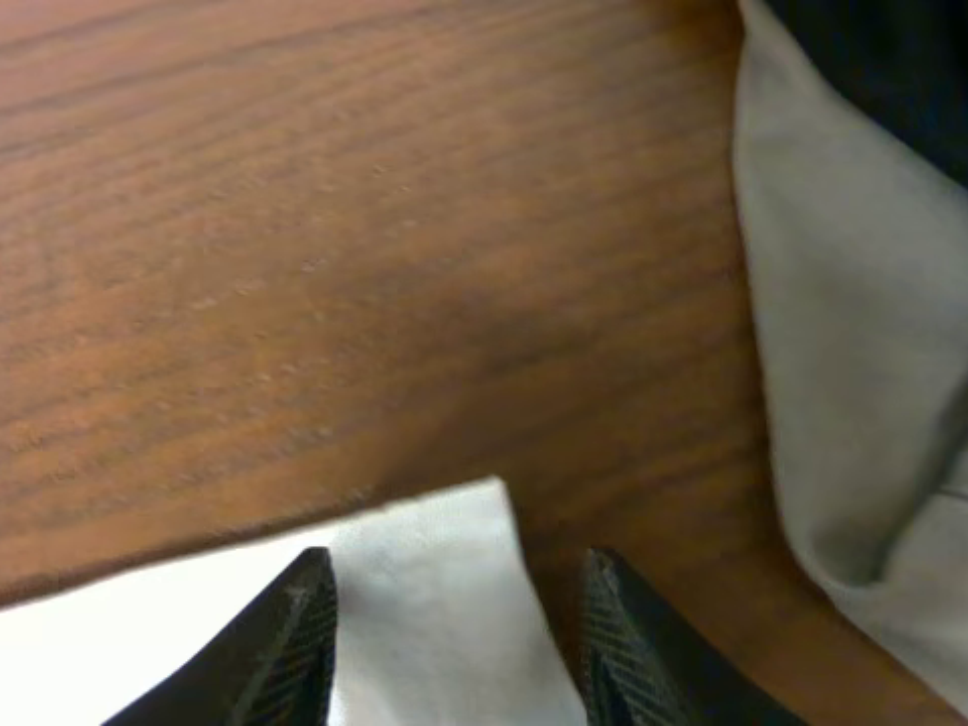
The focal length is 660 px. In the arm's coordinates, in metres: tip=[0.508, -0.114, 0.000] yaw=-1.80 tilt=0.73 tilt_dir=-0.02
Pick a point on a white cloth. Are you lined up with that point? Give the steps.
White cloth: at (446, 652)
Spot straight below the gripper: (463, 597)
Error right in the picture ~ -0.003 m
Error up in the picture ~ -0.008 m
Picture right, in the arm's axes = (cos(yaw), sin(yaw)) = (cos(-1.80), sin(-1.80)) = (-0.227, -0.974)
Picture up, in the arm's axes = (-sin(yaw), cos(yaw)) = (0.974, -0.227)
Move = error right * picture right + error up * picture up = -0.003 * (-0.227, -0.974) + (-0.008) * (0.974, -0.227) = (-0.007, 0.005) m
New position = tip + move = (0.508, -0.114) + (-0.007, 0.005) = (0.501, -0.109) m
Length of the move = sqrt((-0.007)**2 + 0.005**2) = 0.009 m
Lined up (within 0.02 m)? 0.009 < 0.02, so yes
